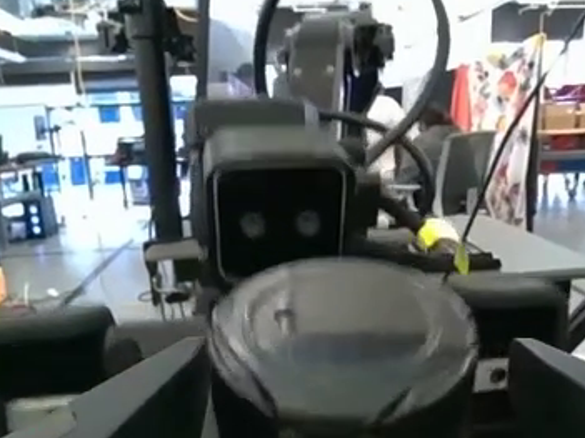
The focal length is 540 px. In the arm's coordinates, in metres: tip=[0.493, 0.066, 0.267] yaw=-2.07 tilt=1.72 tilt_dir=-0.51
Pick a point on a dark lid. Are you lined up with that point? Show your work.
Dark lid: at (339, 358)
Going straight down, the gripper lands at: (359, 371)
Error right in the image ≈ -0.005 m
Error up in the image ≈ -0.020 m, after correcting for the viewing angle (in raw pixels, the point is above the landing spot)
Image right, in the arm's axes = (cos(yaw), sin(yaw)) = (cos(-2.07), sin(-2.07)) = (-0.479, -0.878)
Image up, in the arm's axes = (-sin(yaw), cos(yaw)) = (0.878, -0.479)
Move = error right × image right + error up × image up = -0.005 × (-0.479, -0.878) + (-0.020) × (0.878, -0.479) = (-0.015, 0.014) m
New position = tip + move = (0.493, 0.066) + (-0.015, 0.014) = (0.478, 0.080) m
Distance to move = √((-0.015)² + 0.014²) = 0.021 m
Lined up (within 0.02 m)? 0.021 ≥ 0.02, so no
